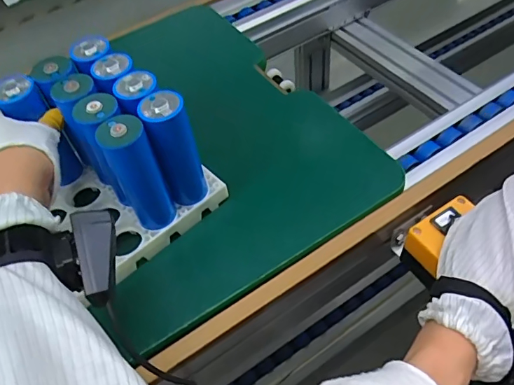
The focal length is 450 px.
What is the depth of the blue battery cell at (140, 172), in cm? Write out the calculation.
Edges: (112, 117), (167, 226)
Real span ≈ 11.6 cm
Apparent span = √((167 - 112)² + (226 - 117)²) = 122 px
Distance = focal length · real span / apparent span = 450 · 11.6 / 122 = 42.8 cm
